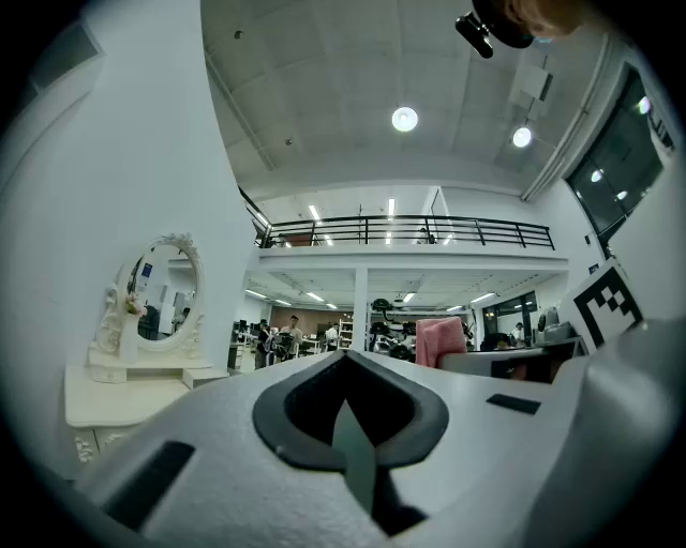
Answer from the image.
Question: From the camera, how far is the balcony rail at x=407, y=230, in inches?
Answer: Close to 127.7 inches.

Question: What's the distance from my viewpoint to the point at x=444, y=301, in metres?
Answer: Somewhere near 4.471 metres.

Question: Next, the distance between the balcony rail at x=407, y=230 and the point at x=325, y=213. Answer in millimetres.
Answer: My estimate is 2847 millimetres.

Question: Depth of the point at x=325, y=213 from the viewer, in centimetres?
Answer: I'd say 506.7 centimetres.

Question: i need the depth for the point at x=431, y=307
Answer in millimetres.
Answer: The depth is 4713 millimetres.

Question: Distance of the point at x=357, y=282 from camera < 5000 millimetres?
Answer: Yes

